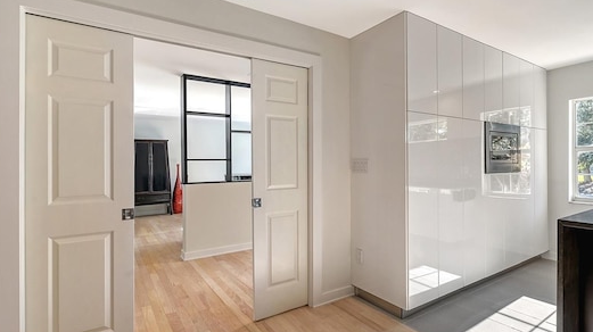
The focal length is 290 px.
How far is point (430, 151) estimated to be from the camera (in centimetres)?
247

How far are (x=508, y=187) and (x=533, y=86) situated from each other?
1453mm

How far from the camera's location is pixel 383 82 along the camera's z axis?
8.25 feet

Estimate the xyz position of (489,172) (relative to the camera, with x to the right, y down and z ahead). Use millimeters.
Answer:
(2068, 65, 2968)

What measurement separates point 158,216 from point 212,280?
4.91 meters

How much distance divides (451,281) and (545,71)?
10.8 ft

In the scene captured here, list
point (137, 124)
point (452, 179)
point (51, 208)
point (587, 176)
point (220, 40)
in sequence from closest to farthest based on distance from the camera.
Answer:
point (51, 208) → point (220, 40) → point (452, 179) → point (587, 176) → point (137, 124)

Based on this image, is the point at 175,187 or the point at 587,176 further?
the point at 175,187

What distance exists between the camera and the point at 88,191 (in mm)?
1885

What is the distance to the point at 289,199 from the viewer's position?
8.63 ft

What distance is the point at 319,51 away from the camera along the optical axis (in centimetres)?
270

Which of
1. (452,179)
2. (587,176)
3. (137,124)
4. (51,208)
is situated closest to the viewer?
(51,208)

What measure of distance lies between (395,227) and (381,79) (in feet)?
4.29

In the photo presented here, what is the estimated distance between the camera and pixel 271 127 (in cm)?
254

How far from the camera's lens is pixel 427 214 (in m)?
2.45

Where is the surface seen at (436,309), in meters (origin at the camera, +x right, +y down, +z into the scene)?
(1.25, 1.28, 2.52)

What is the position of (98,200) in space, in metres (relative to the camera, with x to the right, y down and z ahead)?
(-1.25, 0.22, 1.91)

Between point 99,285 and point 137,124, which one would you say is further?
point 137,124

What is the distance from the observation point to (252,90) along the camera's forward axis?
8.02 feet

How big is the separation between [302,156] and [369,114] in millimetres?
740

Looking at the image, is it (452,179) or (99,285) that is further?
(452,179)

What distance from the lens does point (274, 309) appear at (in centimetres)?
253

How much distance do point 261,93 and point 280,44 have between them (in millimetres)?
464
